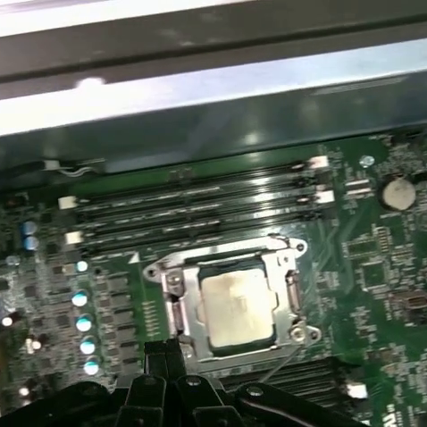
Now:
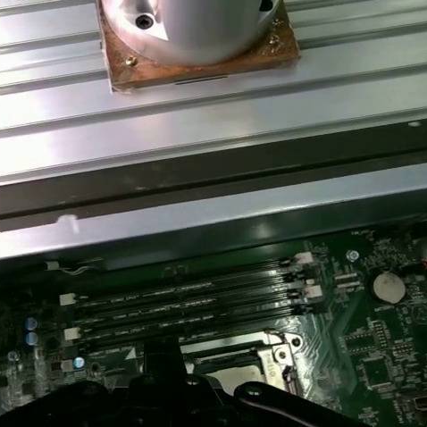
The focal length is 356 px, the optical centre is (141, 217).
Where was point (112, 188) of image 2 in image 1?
[149, 43]
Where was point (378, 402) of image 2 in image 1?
[371, 302]
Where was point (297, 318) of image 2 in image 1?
[303, 224]
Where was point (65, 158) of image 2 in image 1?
hidden
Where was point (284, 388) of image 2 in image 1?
[285, 290]
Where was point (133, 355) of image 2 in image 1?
[136, 260]
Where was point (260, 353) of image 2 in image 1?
[264, 257]
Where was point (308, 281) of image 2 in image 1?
[319, 187]
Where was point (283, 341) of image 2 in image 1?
[288, 246]
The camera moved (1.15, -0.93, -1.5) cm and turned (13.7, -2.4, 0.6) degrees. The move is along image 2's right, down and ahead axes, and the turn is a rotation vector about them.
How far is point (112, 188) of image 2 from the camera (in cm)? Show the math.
In image 1: (149, 43)
Lens distortion: small
Without the rotation = (149, 43) rotated by (-13.7, 2.4, -0.6) degrees = (162, 139)
Disparity in x = 162 − 112 = 50 px
Pixels from centre = 162 − 141 = 21 px
Depth = (focal length × move right − pixels from centre × move ahead) ÷ disparity = (356 × 1.15 − 21 × (-1.5)) ÷ 50 = (409.4 − (-31.5)) ÷ 50 = 440.9 ÷ 50 = 8.8 cm
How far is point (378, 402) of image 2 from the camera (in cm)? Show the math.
In image 1: (371, 302)
Lens distortion: small
Without the rotation = (371, 302) rotated by (-13.7, 2.4, -0.6) degrees = (417, 401)
Disparity in x = 417 − 378 = 39 px
Pixels from centre = 417 − 141 = 276 px
Depth = (focal length × move right − pixels from centre × move ahead) ÷ disparity = (356 × 1.15 − 276 × (-1.5)) ÷ 39 = (409.4 − (-414)) ÷ 39 = 823.4 ÷ 39 = 21.1 cm
